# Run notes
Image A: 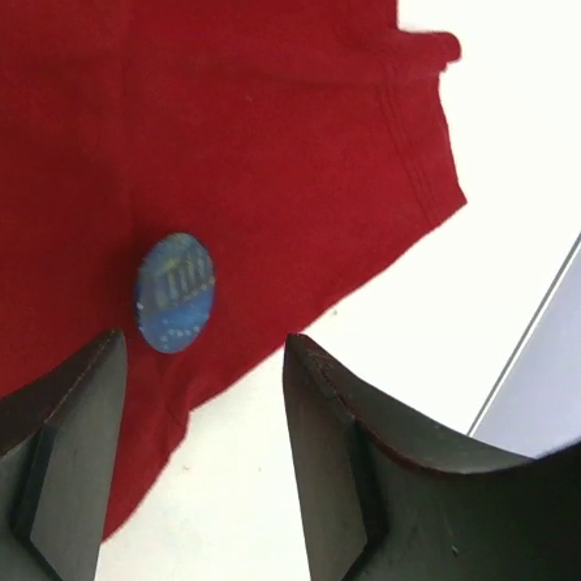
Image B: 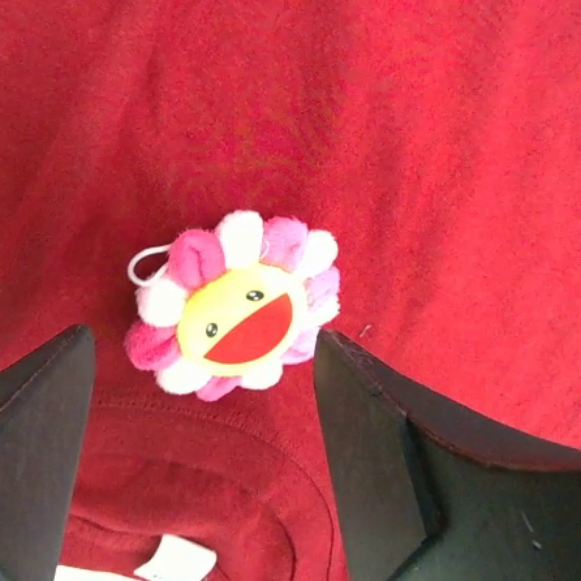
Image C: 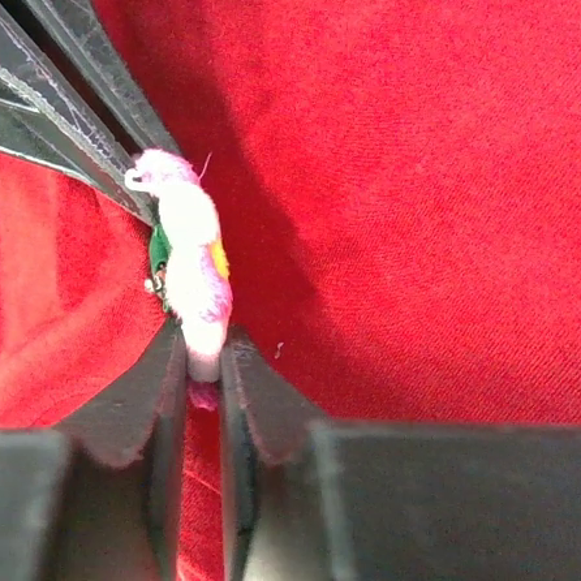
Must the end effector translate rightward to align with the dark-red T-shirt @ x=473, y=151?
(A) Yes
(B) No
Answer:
A
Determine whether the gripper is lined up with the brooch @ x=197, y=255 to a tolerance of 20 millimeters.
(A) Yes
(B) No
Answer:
B
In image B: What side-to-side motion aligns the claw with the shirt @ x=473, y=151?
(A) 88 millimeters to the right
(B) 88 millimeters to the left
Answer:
A
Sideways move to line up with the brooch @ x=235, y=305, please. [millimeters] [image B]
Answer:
9 millimeters to the right
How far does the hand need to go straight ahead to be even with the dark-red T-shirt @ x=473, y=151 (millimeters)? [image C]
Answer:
14 millimeters
